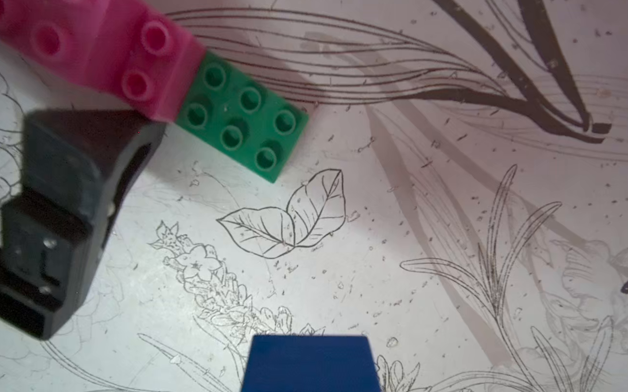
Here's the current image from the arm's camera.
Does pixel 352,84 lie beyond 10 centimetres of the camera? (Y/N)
Y
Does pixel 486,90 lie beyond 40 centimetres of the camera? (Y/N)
N
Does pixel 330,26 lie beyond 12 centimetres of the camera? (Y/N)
Y
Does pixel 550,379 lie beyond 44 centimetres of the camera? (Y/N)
N
